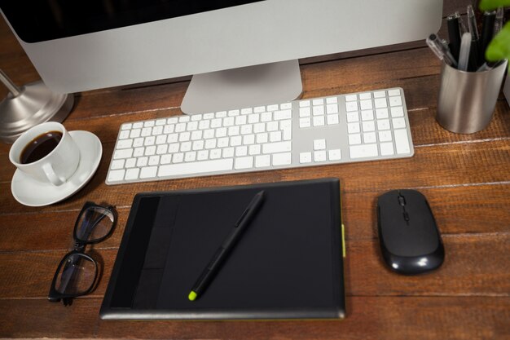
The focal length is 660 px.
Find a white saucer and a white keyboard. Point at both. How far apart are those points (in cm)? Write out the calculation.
White saucer: at (69, 187), depth ≈ 90.3 cm
White keyboard: at (265, 137), depth ≈ 86.9 cm
Offset across the image ≈ 27.6 cm
Depth offset = 90.3 - 86.9 = 3.4 cm
Straight-line distance = √(offset across the image² + depth offset²) = √(27.6² + 3.4²) = 27.8 cm
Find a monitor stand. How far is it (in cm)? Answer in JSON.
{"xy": [243, 88], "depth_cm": 95.8}
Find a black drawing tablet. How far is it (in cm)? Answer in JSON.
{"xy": [249, 271], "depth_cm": 74.6}
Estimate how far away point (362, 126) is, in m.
0.839
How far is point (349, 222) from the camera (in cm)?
77.5
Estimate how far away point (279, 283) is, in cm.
72.9
